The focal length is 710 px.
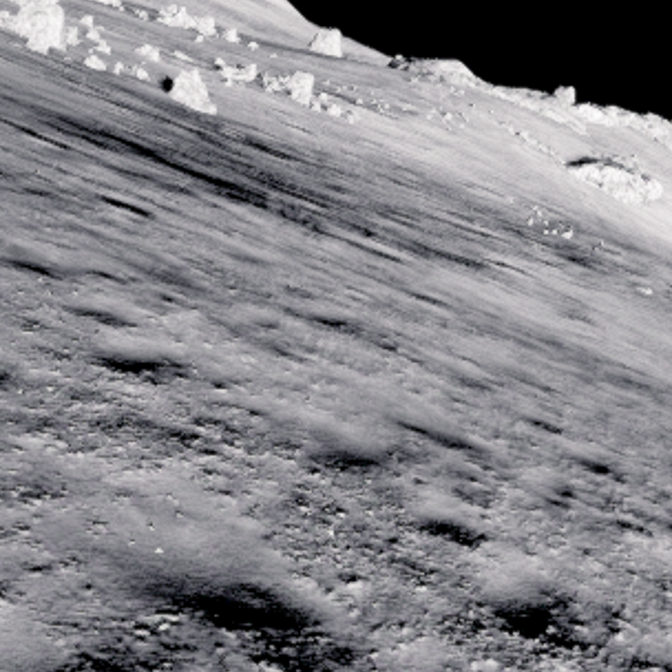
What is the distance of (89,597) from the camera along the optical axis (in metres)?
3.75

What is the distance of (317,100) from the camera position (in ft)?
146

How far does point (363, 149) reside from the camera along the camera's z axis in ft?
119

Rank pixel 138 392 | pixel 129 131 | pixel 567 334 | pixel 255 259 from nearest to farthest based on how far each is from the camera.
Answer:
1. pixel 138 392
2. pixel 255 259
3. pixel 567 334
4. pixel 129 131

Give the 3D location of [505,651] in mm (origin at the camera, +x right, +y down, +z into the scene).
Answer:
(1183, 2197, 4635)

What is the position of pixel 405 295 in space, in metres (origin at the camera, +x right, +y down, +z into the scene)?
(1.34, -0.71, 13.67)

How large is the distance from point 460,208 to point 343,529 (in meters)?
27.6

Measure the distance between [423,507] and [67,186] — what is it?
817 cm

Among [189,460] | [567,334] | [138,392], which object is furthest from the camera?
[567,334]

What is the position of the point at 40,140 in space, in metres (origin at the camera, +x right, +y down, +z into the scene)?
(-5.34, -3.44, 13.67)

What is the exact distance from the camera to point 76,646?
341cm

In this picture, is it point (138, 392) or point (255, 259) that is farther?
point (255, 259)

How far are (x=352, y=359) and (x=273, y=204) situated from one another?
28.4 feet

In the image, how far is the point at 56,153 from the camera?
1319 centimetres

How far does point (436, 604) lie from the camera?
485 centimetres

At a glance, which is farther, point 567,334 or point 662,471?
point 567,334

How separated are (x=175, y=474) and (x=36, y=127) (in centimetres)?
1156

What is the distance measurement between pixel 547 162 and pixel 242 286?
57.2 metres

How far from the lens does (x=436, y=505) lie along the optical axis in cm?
624

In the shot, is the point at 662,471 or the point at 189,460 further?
the point at 662,471

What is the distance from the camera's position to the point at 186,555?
4.37 m

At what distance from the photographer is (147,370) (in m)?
6.61

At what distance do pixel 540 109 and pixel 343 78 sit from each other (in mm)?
30424
